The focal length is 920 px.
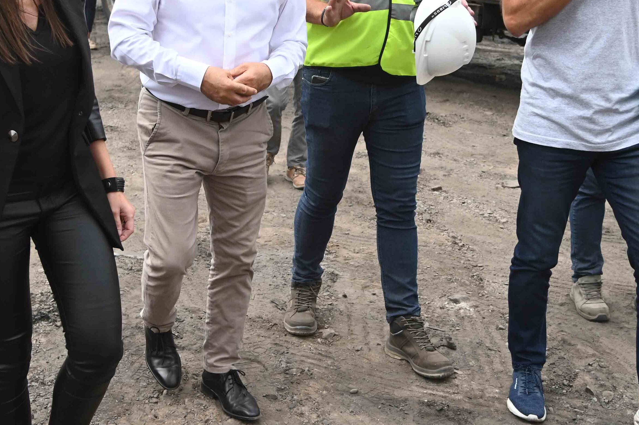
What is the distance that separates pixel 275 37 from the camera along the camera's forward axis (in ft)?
9.96

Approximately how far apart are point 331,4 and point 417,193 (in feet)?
8.51

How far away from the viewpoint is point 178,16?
286 centimetres

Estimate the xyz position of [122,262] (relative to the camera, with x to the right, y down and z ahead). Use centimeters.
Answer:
(-98, 25, 462)

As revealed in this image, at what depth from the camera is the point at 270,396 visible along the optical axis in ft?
11.3

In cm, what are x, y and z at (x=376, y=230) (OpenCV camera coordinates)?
(25, 8, 415)

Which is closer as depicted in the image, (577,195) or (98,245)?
(98,245)

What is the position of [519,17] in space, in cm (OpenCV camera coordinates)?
(63, -62, 291)

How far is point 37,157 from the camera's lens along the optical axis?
2329mm

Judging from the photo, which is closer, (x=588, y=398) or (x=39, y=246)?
(x=39, y=246)

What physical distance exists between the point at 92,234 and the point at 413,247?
58.8 inches

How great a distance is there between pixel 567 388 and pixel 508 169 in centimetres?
301

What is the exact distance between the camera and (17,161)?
2.29 m

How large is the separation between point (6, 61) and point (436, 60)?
153cm

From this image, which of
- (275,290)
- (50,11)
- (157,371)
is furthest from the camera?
(275,290)

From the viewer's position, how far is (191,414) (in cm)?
329

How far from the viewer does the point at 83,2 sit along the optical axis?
2479mm

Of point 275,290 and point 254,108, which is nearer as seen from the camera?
point 254,108

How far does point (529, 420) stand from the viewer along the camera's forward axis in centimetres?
327

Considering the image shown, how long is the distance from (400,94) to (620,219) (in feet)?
2.91

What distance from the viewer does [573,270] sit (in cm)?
423

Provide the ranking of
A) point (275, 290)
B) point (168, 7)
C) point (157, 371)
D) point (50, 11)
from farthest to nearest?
point (275, 290)
point (157, 371)
point (168, 7)
point (50, 11)

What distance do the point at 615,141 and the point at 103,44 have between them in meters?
9.17
